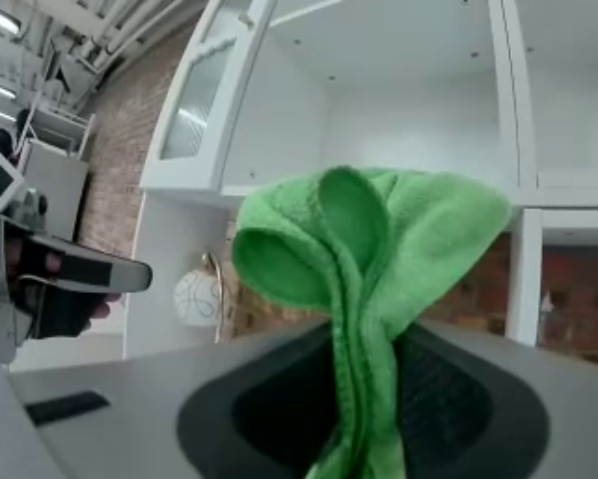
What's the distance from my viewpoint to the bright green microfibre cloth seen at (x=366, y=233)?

99 millimeters.

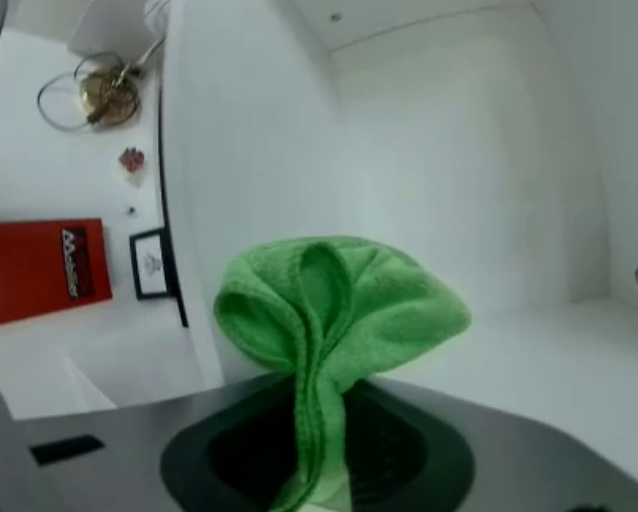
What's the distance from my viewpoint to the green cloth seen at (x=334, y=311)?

105 millimeters.

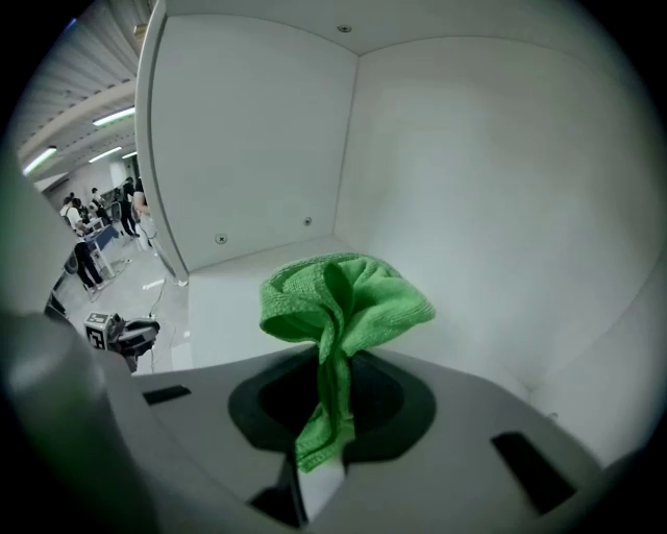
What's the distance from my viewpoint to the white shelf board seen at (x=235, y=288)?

167 millimeters.

